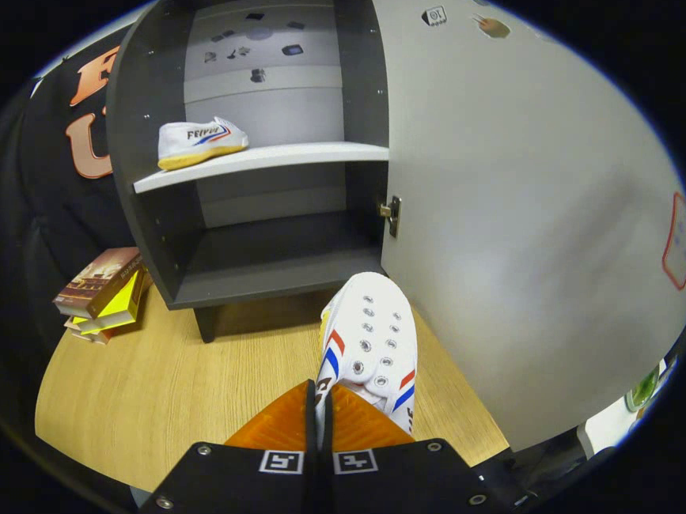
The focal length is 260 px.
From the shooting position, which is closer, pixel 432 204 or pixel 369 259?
pixel 432 204

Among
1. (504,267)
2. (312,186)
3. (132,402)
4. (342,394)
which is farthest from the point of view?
(312,186)

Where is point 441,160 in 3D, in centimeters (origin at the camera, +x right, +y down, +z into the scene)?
(9.2, -10.4, 21.4)

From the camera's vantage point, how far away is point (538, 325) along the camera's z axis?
134 mm

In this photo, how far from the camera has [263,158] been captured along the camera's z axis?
0.838ft

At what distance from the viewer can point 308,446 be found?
6.9cm

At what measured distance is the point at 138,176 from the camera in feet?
0.756

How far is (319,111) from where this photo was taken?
46.0 centimetres

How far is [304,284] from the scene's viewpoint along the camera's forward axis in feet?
1.126

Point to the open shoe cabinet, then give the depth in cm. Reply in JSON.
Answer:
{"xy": [274, 271], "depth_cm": 37.1}

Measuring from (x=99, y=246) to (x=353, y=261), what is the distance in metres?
0.828

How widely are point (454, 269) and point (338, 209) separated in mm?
408

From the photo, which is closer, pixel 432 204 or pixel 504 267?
pixel 504 267

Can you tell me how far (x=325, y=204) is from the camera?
57.9 cm

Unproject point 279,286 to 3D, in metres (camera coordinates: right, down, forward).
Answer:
(-0.084, 0.045, 0.336)

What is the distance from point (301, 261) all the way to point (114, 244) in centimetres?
68.2

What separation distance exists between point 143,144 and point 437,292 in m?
0.420

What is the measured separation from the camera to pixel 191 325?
40.4 cm

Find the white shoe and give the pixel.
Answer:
(371, 342)
